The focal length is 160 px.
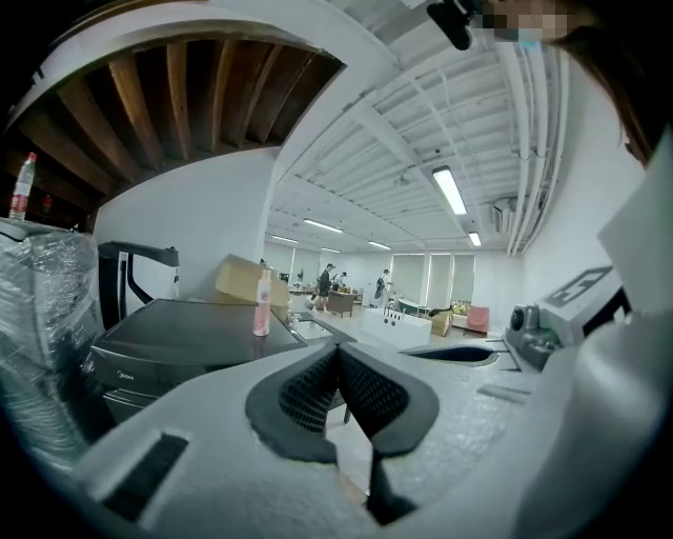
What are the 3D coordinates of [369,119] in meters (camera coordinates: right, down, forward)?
(0.284, -1.277, 1.084)

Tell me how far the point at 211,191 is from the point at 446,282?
5.977 meters

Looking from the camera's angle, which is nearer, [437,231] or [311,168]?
[311,168]

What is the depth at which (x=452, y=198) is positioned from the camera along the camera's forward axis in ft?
5.741

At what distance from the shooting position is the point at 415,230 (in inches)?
162.12

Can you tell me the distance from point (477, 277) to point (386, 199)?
398.7 cm

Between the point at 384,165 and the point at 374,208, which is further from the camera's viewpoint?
the point at 374,208

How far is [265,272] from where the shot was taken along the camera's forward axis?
0.486m

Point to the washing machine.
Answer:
(180, 332)

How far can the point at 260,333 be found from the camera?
455mm

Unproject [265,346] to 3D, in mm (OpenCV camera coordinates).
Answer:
(-201, 229, 396)

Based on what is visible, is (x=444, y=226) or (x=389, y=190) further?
(x=444, y=226)

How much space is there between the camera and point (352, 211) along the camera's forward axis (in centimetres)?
351.4

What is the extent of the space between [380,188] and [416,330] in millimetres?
2764

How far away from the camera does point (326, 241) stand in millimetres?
5383

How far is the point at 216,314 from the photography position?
550 mm

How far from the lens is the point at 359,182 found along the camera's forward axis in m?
2.444

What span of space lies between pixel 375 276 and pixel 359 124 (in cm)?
464.0
